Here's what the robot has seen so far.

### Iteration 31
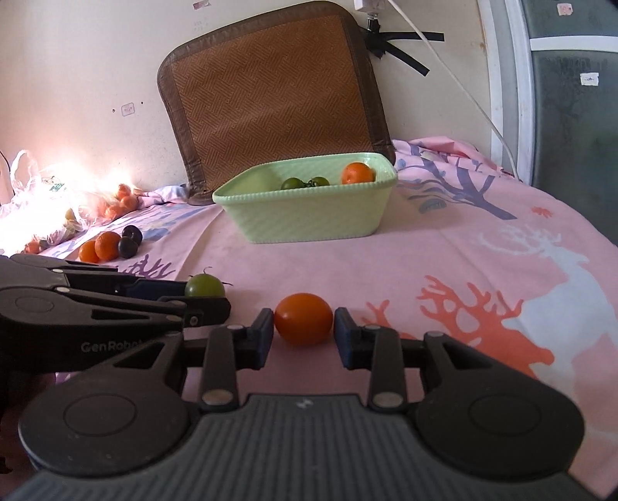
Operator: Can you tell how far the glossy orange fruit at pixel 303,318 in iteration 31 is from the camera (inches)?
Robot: 5.1 in
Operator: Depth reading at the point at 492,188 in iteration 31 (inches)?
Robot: 12.6 in

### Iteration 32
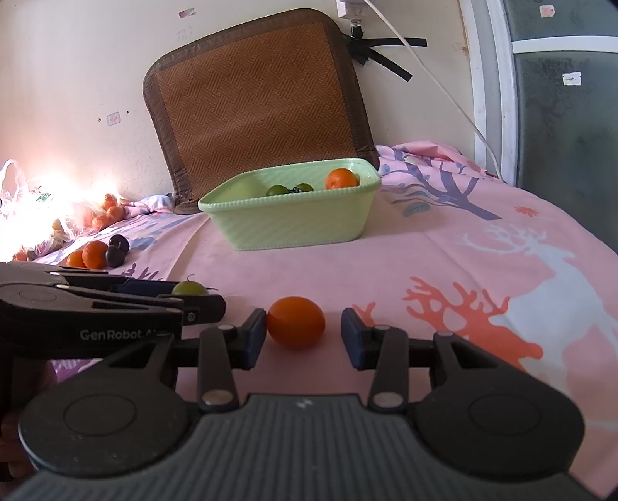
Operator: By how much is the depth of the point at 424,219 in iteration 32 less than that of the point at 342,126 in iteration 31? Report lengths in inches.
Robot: 7.6 in
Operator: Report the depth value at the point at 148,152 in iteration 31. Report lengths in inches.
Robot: 20.2 in
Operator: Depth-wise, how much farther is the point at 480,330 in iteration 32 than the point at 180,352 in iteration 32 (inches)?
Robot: 2.3 in
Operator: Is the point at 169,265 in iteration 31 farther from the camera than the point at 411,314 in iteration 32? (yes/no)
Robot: Yes
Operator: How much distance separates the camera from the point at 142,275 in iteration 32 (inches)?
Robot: 10.0 in
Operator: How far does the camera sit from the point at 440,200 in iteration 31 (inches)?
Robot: 11.8 in
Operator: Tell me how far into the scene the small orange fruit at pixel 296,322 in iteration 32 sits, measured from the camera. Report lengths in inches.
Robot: 5.2 in
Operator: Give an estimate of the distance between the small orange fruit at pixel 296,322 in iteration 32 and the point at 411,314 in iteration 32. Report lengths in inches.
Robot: 3.0 in
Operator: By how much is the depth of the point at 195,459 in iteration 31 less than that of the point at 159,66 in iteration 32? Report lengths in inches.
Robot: 14.8 in
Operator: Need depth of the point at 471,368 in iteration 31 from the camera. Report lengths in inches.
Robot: 2.6 in
